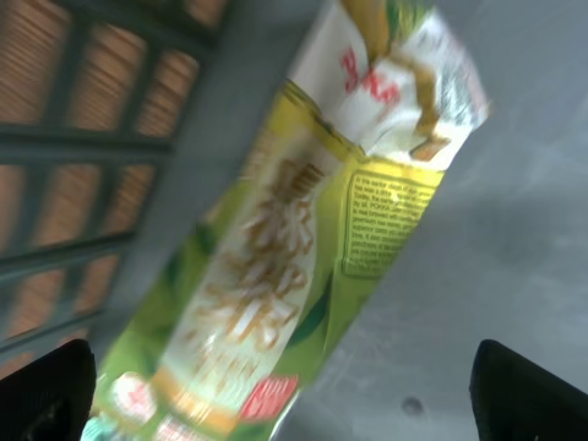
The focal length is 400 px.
Query: Quick one: point (456, 246) nearer the lens than point (27, 126)? (Y/N)
Result: N
Query: What's the depth of point (224, 20) in this frame (mm)? Roughly is fine.
Result: The depth is 134 millimeters.
Query: Need depth of point (5, 235) from the camera. Measure in mm. Roughly is fine.
Result: It's roughly 104 millimeters from the lens.
Query: Distance of point (462, 366) from the lens (mm)? Roughly is fine.
Result: That's 136 millimeters.
Query: How distant is point (5, 235) from point (456, 246) (mm)? Roughly is fine.
Result: About 133 millimeters, straight-line.
